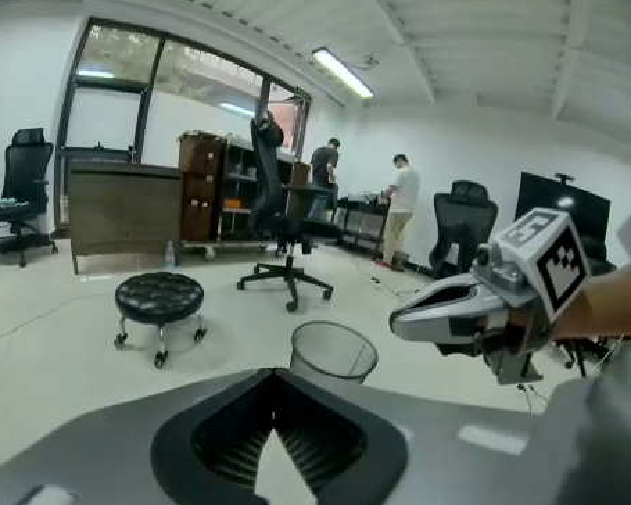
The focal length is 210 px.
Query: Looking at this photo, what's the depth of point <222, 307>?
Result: 3.4 feet
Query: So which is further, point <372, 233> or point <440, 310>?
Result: Point <372, 233>
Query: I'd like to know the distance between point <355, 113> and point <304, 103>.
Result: 3.2 feet
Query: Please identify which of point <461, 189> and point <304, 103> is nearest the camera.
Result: Point <461, 189>
